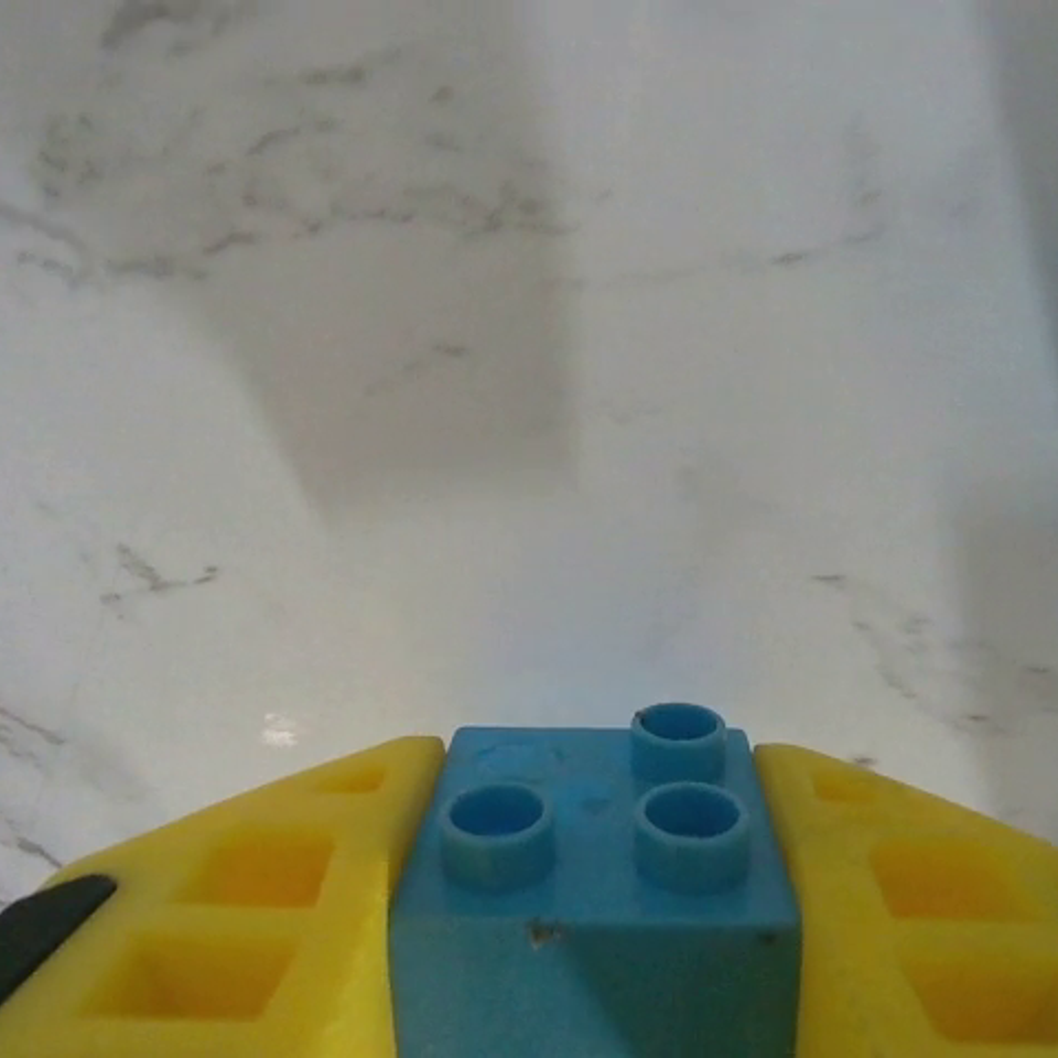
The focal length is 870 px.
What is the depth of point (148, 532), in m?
0.103
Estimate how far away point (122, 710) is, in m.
0.108
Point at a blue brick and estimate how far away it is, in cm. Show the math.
Position in the image: (536, 948)
Edges: (397, 891), (790, 891)
Size in pixels = 790 - 397 = 393 px
Actual size ~ 3.0 cm
Depth = focal length * actual size / size in pixels = 870 * 3.0 / 393 = 6.6 cm
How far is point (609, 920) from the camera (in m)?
0.064
